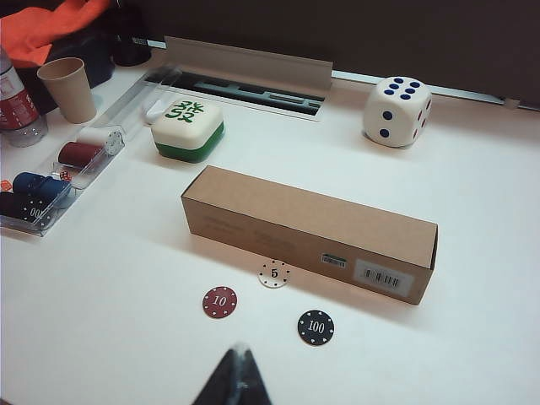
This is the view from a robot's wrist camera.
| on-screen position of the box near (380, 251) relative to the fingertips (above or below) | above |
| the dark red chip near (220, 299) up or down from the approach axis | down |
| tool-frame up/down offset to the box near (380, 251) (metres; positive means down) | 0.169 |
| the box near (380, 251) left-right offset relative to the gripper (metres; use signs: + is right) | 0.112 |
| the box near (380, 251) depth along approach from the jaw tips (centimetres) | 25.1 |
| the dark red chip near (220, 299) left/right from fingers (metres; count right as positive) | -0.058 |
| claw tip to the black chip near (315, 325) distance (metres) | 0.334 |
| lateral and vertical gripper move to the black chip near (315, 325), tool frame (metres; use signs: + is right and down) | [0.048, 0.247] |
